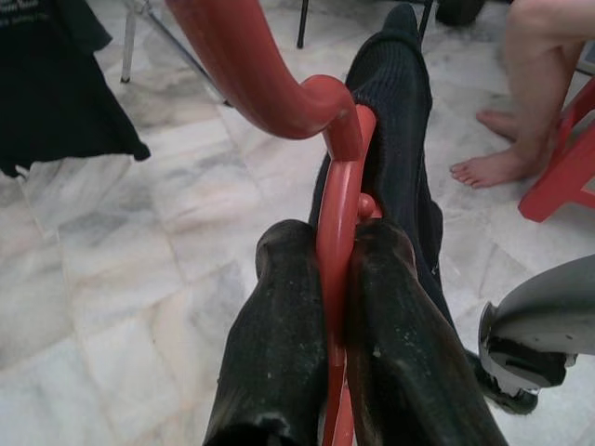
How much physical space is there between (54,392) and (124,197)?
1.634 ft

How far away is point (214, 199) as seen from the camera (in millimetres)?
1004

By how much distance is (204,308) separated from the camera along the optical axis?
85.6 cm

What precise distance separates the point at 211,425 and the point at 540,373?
444 millimetres

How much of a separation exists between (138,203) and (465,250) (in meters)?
0.85

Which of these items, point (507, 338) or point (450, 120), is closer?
point (507, 338)

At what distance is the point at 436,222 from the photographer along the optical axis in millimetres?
191

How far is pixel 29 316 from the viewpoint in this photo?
87.3 cm

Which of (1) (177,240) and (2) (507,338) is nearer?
(2) (507,338)

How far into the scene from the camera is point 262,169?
1044 mm

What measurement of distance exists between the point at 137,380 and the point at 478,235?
2.745 feet

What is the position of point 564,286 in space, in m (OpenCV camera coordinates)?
(0.235, 0.052, 0.323)

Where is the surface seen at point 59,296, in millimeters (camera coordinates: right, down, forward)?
(-570, 168, 893)

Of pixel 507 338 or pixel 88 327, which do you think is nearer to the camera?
pixel 507 338

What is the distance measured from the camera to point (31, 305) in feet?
2.91

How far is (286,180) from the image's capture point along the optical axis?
101.8 cm

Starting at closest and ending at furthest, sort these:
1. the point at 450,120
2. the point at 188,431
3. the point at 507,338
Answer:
1. the point at 507,338
2. the point at 188,431
3. the point at 450,120

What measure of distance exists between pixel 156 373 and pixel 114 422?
0.12 m

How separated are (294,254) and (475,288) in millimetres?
860

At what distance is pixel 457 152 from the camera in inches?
39.88

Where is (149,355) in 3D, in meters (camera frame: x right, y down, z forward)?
(-0.321, 0.280, 0.811)

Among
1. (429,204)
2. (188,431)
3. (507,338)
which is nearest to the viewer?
(429,204)

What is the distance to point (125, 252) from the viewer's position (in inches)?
37.08
